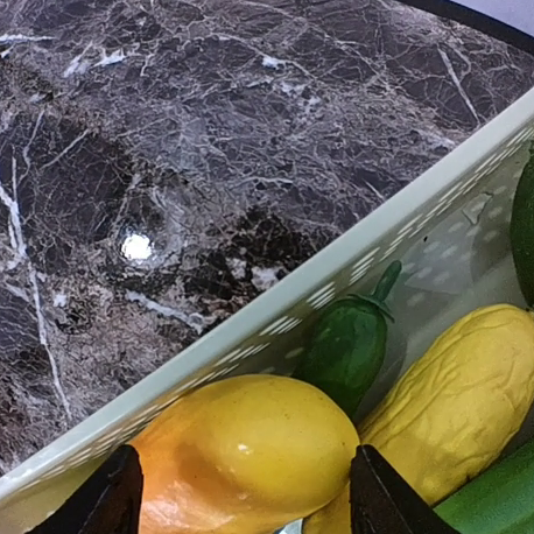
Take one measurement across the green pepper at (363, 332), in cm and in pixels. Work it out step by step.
Real size: about 2.6 cm
Endpoints: (324, 310), (385, 345)
Size in the image = sqrt((385 - 324)^2 + (345 - 310)^2) = 70 px
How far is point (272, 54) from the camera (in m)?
0.187
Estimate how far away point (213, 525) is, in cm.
9.4
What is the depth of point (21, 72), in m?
0.221
